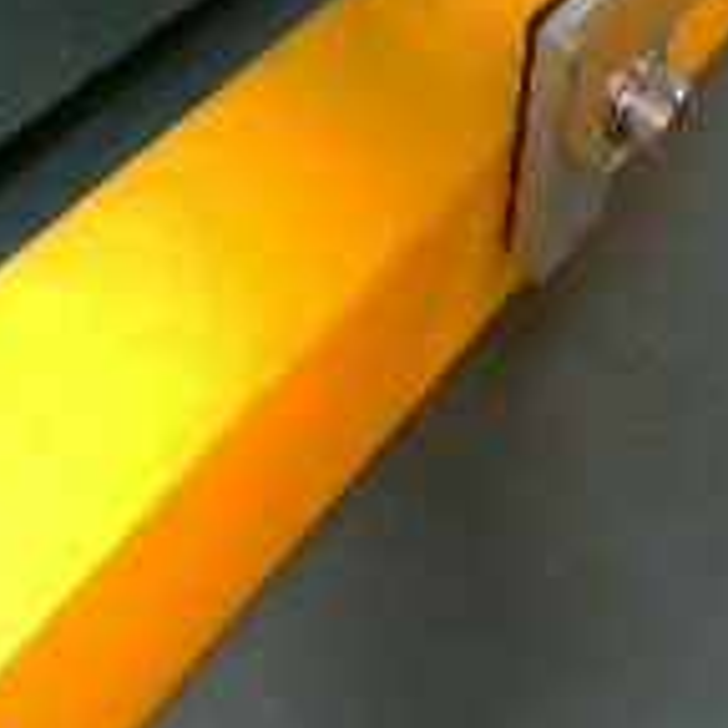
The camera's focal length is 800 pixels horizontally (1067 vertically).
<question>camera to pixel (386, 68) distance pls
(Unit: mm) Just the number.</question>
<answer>123</answer>
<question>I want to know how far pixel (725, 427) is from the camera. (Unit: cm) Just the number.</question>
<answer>13.7</answer>
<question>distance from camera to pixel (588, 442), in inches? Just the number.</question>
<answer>5.4</answer>
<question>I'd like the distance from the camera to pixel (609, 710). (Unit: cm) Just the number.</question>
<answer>11.8</answer>
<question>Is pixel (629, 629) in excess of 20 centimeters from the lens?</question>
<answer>no</answer>
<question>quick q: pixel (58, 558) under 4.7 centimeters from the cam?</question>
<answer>no</answer>
